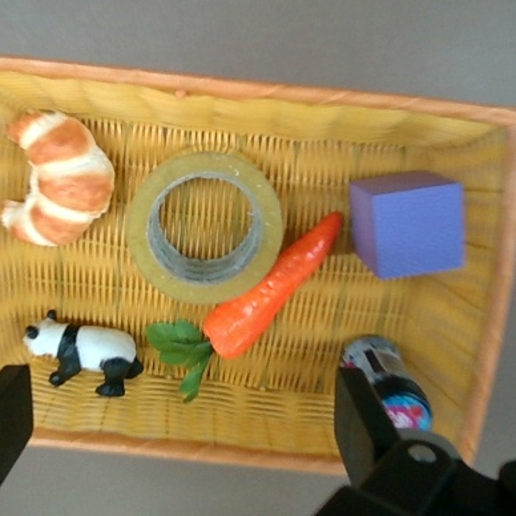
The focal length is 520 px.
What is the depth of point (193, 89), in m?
0.338
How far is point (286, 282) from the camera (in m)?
0.392
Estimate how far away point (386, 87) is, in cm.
39.5
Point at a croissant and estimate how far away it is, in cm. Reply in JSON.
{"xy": [60, 180], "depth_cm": 35.5}
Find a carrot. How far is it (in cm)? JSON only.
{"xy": [273, 285], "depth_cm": 39.3}
